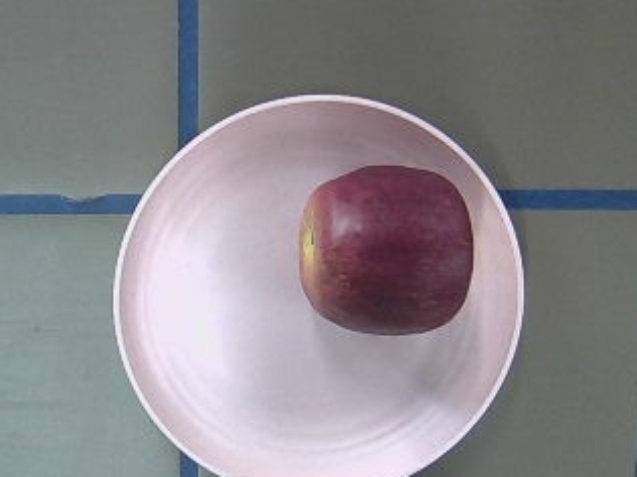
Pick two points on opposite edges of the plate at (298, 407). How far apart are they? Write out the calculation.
Real size ≈ 19.5 cm
Opposite edges: (114, 297), (522, 297)
Apparent size = 522 − 114 = 408 px
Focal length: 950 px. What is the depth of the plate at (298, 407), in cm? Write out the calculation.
Depth = focal length × real size ÷ apparent size = 950 × 19.5 ÷ 408 = 45.4 cm
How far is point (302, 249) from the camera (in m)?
0.439
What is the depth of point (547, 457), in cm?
49.4
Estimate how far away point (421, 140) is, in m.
0.440
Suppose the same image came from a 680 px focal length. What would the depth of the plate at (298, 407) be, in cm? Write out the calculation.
Depth = focal length × real size ÷ apparent size = 680 × 19.5 ÷ 408 = 32.5 cm
